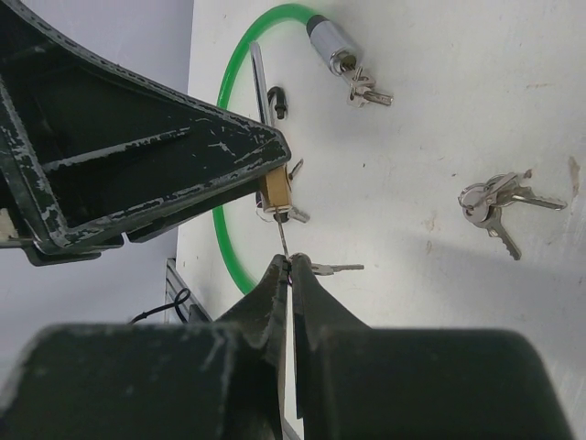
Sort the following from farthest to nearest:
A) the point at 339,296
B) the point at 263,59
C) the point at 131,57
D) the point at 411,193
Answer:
the point at 131,57 > the point at 263,59 > the point at 339,296 > the point at 411,193

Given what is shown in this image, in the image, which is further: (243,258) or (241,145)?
(243,258)

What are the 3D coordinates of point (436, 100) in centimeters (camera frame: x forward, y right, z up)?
(18.8, 7.5, 6.5)

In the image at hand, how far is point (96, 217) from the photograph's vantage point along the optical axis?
118 mm

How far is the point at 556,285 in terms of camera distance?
14.0 cm

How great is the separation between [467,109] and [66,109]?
0.17 meters

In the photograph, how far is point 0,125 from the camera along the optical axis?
0.10m

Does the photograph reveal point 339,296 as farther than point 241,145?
Yes

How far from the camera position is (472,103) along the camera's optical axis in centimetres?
17.1

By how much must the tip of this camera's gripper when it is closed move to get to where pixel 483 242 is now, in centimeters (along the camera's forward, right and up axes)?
(1.6, 9.0, 0.8)

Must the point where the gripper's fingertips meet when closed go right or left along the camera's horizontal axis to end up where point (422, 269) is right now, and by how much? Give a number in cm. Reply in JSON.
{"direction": "right", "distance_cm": 7.2}

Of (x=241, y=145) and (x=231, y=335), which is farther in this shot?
(x=241, y=145)

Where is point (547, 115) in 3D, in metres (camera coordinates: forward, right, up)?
(0.143, 0.103, 0.044)

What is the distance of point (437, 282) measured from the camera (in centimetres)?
18.6

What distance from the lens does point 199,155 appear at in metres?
0.13

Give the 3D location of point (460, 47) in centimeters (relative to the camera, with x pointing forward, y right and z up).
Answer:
(17.7, 8.3, 8.8)

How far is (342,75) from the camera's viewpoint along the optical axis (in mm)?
243

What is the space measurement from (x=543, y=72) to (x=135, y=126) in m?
0.16

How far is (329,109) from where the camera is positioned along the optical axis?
27.0cm

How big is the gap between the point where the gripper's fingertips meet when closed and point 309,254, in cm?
14.2

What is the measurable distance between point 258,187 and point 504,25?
0.13 meters

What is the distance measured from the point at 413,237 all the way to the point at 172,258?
0.64 m

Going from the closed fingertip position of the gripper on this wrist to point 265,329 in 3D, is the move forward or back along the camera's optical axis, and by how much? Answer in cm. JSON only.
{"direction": "back", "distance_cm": 7.5}

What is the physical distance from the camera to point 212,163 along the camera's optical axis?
0.421ft

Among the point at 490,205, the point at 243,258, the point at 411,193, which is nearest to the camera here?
the point at 490,205

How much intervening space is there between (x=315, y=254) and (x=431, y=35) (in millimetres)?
166

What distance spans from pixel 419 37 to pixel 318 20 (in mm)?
87
